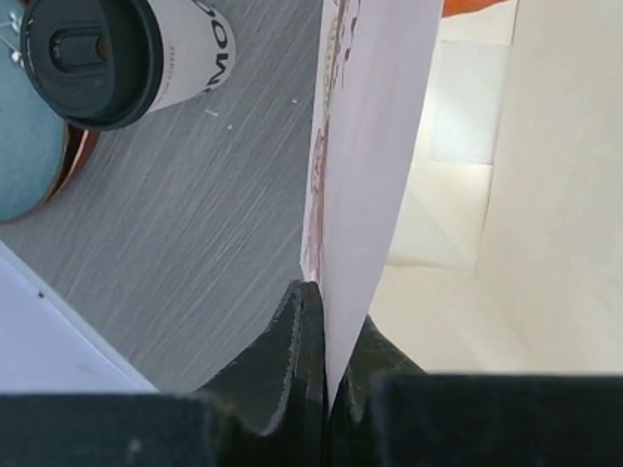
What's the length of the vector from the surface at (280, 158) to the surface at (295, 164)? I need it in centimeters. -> I get 1.2 cm.
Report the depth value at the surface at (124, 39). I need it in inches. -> Approximately 11.7 in.
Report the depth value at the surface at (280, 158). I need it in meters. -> Estimated at 0.418 m.
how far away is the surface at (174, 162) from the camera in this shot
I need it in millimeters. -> Maybe 455 mm.
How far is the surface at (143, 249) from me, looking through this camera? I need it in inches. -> Roughly 19.4 in from the viewpoint.
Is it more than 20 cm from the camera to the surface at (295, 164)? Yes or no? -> Yes.
